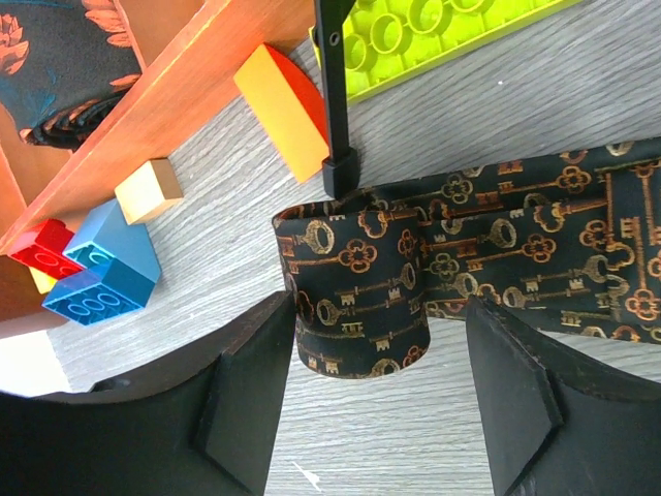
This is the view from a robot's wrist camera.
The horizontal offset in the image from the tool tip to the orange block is 40 mm to the left.
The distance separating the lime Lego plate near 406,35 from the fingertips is 94 mm.
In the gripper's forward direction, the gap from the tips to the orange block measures 85 mm.
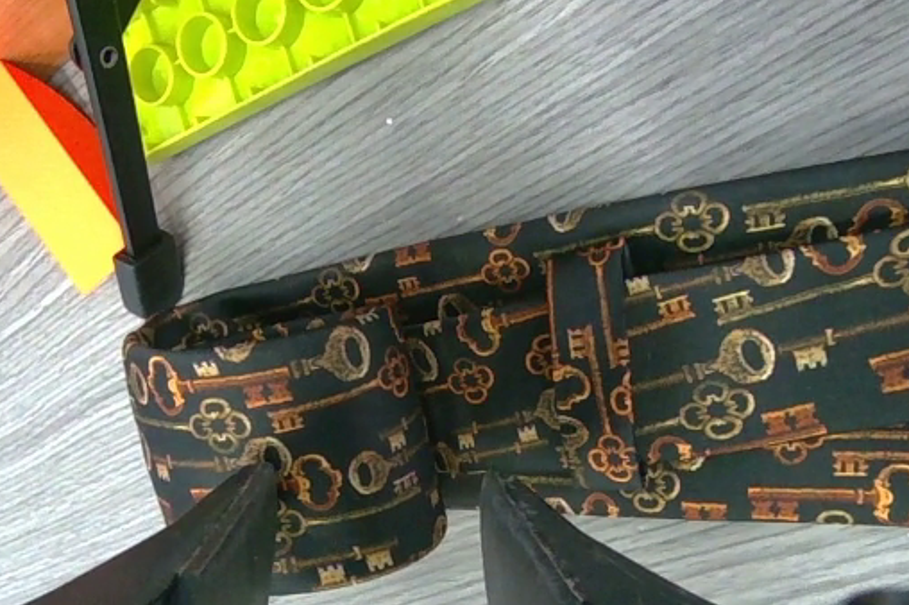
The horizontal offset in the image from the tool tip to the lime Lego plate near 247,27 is 27 mm to the left.
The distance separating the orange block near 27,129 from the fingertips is 124 mm.
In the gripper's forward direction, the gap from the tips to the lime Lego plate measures 83 mm.
